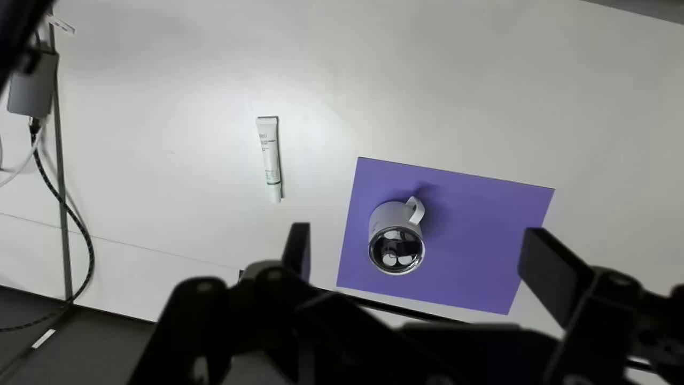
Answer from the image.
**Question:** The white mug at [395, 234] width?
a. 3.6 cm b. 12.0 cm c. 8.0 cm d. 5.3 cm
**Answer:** c

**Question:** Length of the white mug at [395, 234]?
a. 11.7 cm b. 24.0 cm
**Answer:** a

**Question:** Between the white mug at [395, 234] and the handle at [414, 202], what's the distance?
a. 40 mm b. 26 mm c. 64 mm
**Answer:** c

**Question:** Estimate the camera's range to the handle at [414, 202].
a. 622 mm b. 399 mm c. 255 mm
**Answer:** a

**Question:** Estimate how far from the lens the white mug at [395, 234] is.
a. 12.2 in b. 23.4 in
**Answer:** b

